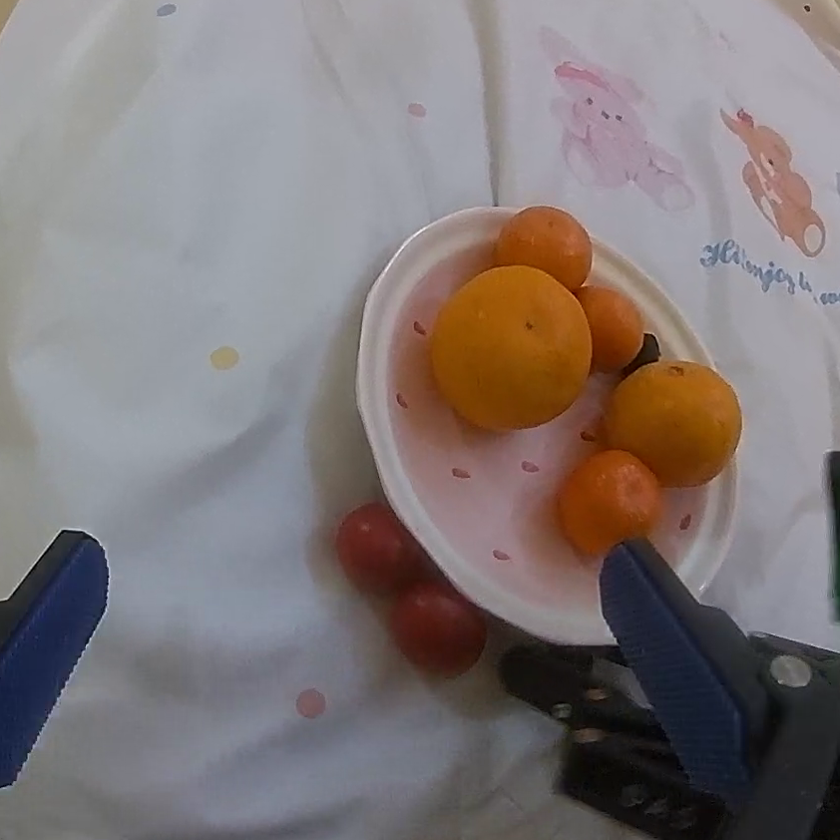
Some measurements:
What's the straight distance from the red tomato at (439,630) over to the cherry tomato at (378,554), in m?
Around 0.033 meters.
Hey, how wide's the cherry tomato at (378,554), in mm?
Around 25 millimeters.
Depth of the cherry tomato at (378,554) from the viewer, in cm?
Around 19.7 centimeters.
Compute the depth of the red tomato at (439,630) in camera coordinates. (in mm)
Around 188 millimeters.
